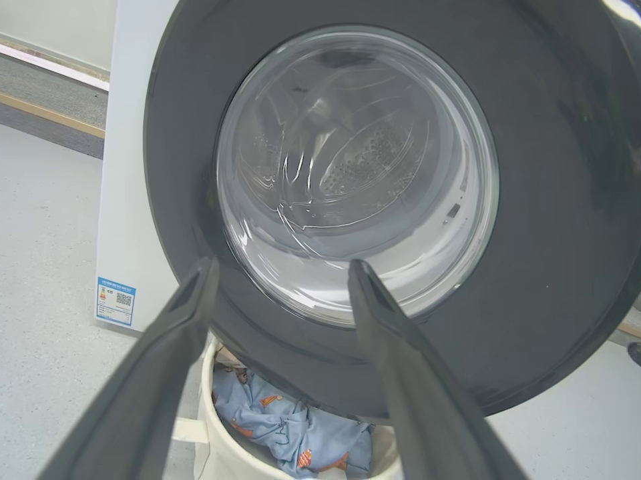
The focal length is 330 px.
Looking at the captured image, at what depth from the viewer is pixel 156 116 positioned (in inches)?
14.11

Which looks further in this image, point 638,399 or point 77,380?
point 638,399

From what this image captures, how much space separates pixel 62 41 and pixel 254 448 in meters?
1.421

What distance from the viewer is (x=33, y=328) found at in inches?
22.56

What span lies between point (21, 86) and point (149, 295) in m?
1.086

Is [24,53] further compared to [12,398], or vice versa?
[24,53]

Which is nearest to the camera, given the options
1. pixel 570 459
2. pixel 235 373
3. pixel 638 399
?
pixel 235 373

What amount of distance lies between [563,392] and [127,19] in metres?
1.397

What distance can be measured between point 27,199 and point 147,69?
0.766 m

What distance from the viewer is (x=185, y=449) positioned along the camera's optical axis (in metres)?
0.521

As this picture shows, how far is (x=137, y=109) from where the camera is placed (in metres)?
0.377

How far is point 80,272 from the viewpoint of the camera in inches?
27.68

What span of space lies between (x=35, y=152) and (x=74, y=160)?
0.386ft

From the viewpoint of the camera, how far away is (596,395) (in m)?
1.111

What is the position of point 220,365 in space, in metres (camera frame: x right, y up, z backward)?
(-0.158, -0.197, -0.507)

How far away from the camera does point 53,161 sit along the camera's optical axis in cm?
97.7

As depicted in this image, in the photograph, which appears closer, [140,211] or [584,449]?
[140,211]

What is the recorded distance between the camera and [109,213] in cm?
46.1

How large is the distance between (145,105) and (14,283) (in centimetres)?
57.1

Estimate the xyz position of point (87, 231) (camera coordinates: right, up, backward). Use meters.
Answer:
(-0.615, 0.021, -0.809)

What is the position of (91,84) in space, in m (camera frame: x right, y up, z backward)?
(-0.802, 0.548, -1.058)

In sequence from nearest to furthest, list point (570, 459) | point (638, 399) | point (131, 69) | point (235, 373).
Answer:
point (131, 69)
point (235, 373)
point (570, 459)
point (638, 399)

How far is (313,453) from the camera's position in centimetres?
38.2
